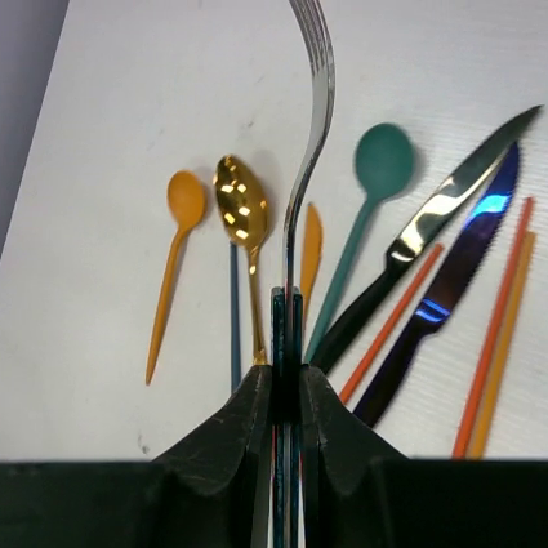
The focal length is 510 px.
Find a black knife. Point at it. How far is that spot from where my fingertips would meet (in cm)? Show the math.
Where the fingertips would meet: at (285, 378), depth ~ 14.9 cm
Black knife: at (451, 280), depth ~ 29.7 cm
Ahead = object depth - fingertip depth = 29.7 - 14.9 = 14.8 cm
Right of the fingertips ~ 9.7 cm
Down from the fingertips ~ -3.7 cm
Distance = sqrt(ahead**2 + right**2 + down**2) = sqrt(14.8**2 + 9.7**2 + (-3.7)**2) = 18.1 cm
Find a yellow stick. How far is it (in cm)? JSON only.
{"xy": [503, 347], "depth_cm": 28.0}
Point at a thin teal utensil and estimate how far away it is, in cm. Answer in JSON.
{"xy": [383, 164], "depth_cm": 31.2}
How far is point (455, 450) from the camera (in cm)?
29.0
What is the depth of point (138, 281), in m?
0.438
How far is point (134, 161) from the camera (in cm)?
45.2
